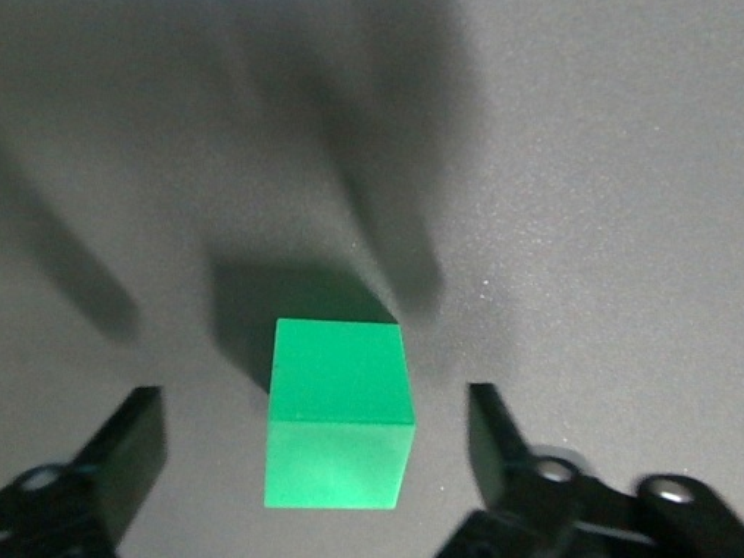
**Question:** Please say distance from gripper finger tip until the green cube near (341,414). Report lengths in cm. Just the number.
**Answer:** 3.9

